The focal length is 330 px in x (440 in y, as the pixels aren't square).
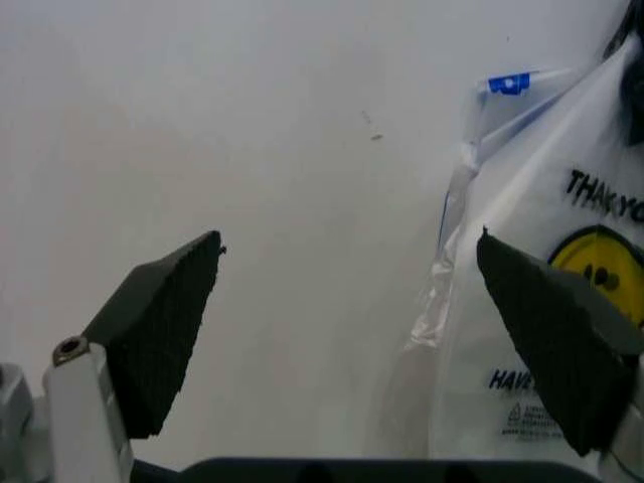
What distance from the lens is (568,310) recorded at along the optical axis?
82mm

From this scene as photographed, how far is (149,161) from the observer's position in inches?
14.37

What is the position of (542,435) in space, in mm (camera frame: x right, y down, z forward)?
(246, 162, 357)

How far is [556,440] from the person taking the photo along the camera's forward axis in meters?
0.364

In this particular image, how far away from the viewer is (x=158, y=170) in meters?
0.366

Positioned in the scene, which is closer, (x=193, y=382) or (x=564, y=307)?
(x=564, y=307)

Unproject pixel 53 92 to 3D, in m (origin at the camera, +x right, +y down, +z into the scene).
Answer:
(-0.291, -0.121, 0.353)

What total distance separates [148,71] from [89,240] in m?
0.168

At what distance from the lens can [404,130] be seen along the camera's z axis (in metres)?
0.353

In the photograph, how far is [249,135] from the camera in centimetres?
35.7

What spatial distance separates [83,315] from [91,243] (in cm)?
7.4

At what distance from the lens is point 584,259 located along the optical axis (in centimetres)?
32.6

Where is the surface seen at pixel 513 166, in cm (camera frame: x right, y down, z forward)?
(18.5, -5.3, 31.1)

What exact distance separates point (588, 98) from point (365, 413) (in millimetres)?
348

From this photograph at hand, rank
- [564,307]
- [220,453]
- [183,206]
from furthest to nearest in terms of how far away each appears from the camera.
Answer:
[220,453], [183,206], [564,307]

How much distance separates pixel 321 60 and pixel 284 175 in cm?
9.9

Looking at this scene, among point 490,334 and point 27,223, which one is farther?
point 27,223

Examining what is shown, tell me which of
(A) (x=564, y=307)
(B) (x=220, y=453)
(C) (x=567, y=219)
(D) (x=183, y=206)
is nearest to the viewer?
(A) (x=564, y=307)

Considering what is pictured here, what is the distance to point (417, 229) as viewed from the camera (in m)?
0.373

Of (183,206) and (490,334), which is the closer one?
(490,334)

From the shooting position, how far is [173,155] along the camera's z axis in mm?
363

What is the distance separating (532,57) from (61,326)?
0.594 m

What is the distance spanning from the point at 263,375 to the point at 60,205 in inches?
11.12
